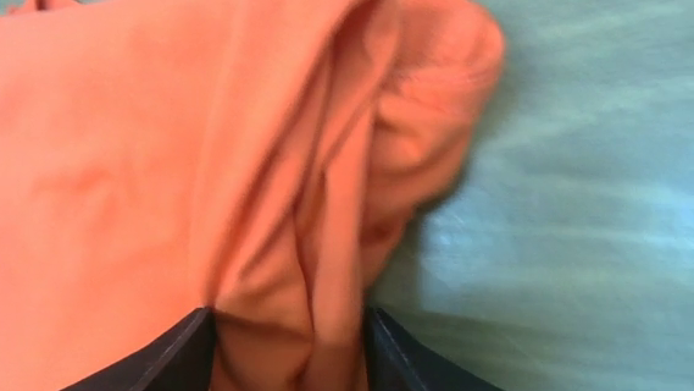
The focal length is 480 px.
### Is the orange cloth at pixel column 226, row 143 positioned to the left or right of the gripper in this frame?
left

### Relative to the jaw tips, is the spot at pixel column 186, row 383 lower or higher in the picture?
lower

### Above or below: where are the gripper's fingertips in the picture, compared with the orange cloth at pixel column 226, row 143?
below

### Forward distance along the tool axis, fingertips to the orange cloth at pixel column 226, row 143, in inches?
0.8 in

